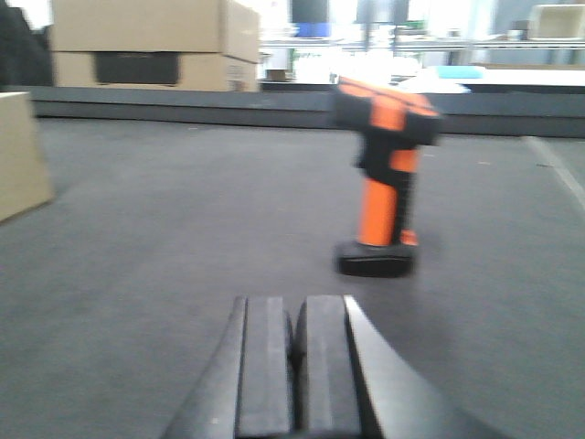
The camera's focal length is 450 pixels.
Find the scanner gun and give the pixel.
[384, 183]
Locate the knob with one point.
Not in frame.
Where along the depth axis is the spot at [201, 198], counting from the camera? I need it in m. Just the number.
0.661
